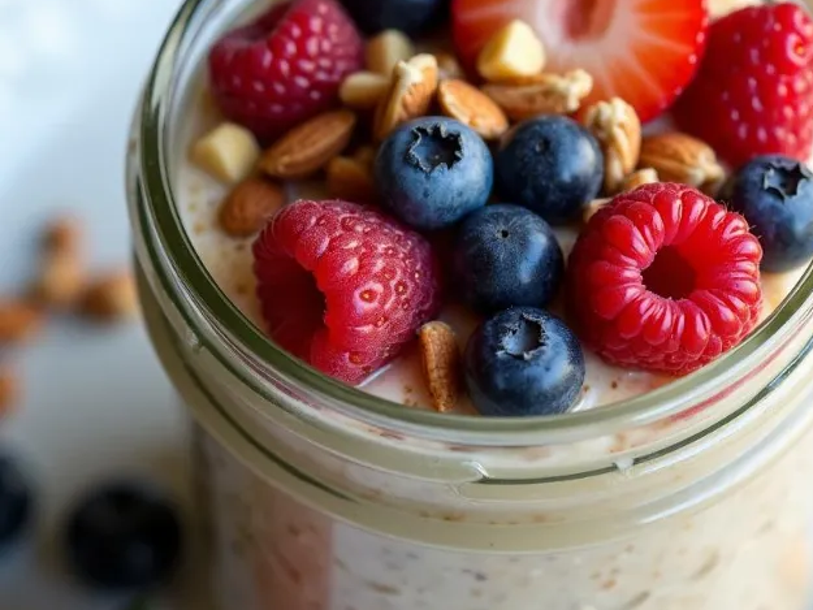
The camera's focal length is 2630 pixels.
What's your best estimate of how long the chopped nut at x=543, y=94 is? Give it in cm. 1.2
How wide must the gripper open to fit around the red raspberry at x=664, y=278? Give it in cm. 2.1
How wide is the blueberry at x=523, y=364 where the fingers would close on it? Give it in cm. 1.3
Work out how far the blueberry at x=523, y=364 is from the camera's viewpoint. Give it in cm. 27.6
